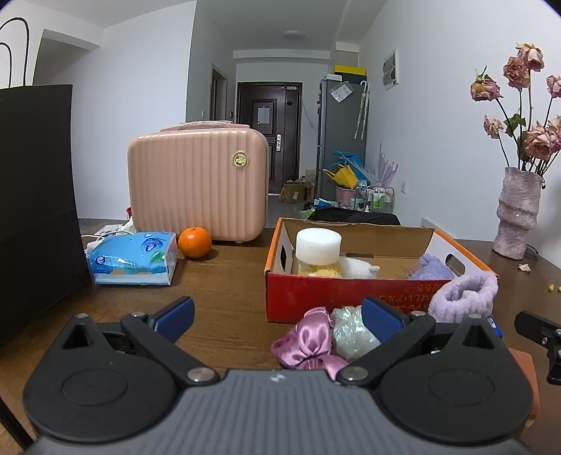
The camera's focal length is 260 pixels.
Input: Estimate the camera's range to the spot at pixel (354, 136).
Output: around 279.5 centimeters
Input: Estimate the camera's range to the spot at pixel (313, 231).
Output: around 35.7 centimeters
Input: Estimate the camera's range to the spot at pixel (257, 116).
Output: around 434.8 centimeters
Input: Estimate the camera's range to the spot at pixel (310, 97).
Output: around 414.5 centimeters
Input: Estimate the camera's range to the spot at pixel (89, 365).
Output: around 5.1 centimeters
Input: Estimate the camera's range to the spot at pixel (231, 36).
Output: around 308.8 centimeters
